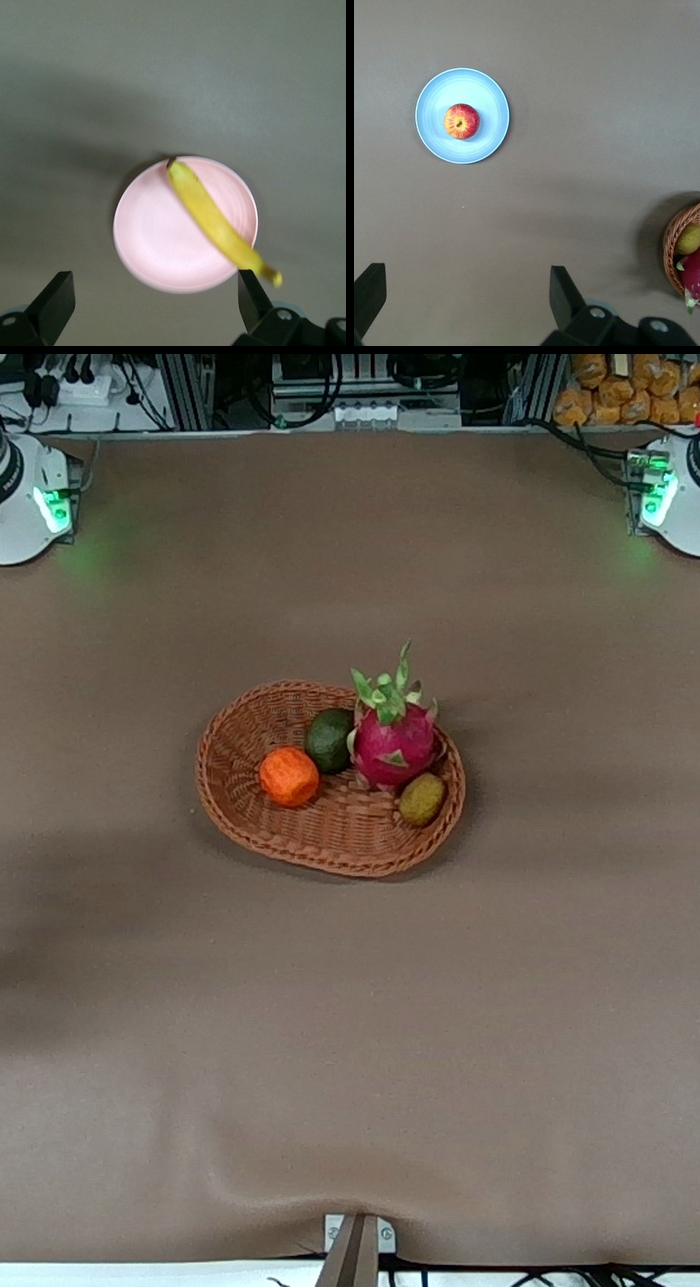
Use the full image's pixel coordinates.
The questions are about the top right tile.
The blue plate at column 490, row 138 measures eight inches across.
